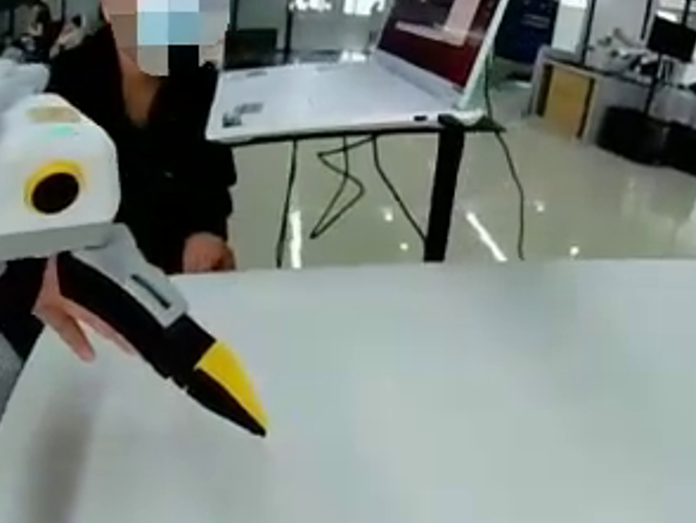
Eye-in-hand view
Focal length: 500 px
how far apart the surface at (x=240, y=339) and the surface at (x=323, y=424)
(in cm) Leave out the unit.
11.5
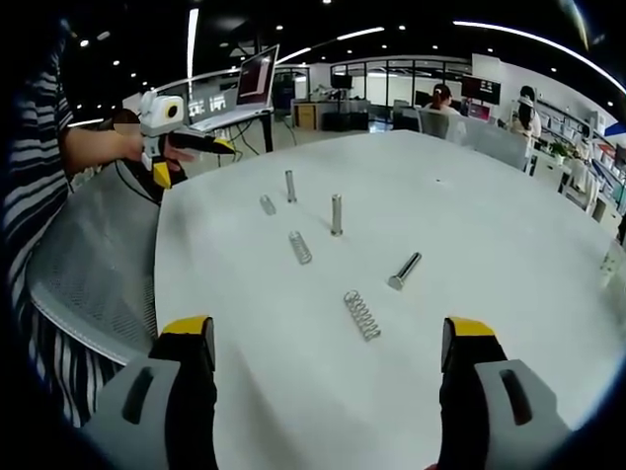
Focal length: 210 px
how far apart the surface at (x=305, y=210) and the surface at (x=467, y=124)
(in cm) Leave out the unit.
100.8
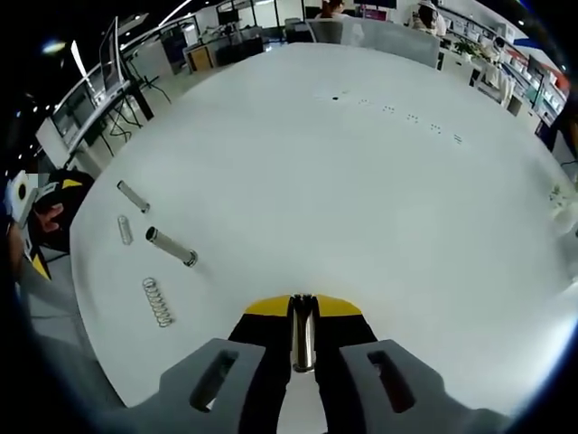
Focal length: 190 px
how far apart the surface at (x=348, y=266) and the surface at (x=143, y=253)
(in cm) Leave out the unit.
22.5
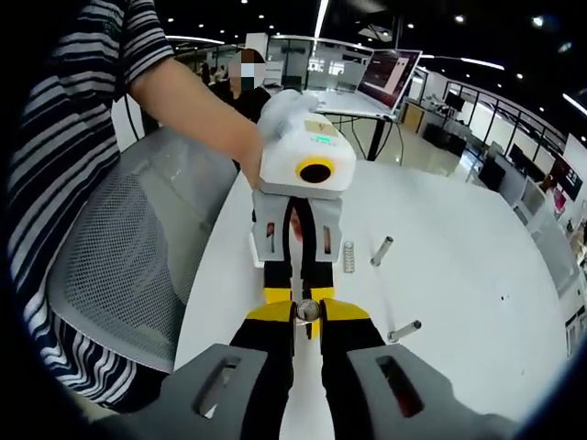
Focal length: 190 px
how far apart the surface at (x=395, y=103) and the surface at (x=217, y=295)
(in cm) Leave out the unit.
61.4
